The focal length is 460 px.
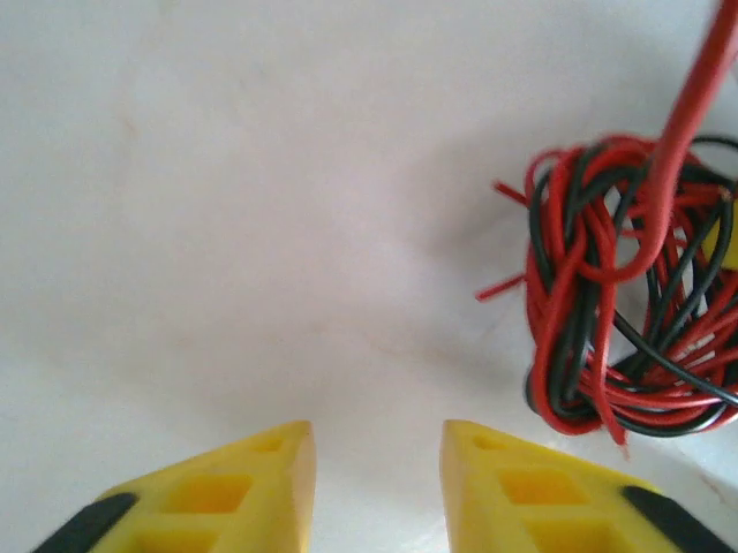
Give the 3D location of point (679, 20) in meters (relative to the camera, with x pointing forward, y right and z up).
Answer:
(0.213, 0.147, 0.121)

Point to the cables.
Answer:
[623, 300]

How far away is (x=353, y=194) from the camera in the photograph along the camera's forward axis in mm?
170

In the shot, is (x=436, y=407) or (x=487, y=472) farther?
(x=436, y=407)

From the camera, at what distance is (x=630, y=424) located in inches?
5.46

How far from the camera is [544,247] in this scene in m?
0.125

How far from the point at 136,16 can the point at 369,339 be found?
0.147m

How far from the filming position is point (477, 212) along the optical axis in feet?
0.583

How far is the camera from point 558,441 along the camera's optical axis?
0.168m

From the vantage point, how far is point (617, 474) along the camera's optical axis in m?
0.068

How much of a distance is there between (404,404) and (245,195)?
94 mm

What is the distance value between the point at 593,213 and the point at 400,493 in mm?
109

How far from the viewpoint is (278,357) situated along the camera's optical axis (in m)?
0.155

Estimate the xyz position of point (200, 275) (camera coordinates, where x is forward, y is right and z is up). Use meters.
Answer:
(0.155, -0.058, 0.000)

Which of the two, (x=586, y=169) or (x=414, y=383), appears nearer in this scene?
(x=586, y=169)

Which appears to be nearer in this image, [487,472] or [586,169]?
[487,472]

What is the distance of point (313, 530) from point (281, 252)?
9.4 cm

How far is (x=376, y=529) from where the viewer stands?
5.96 inches
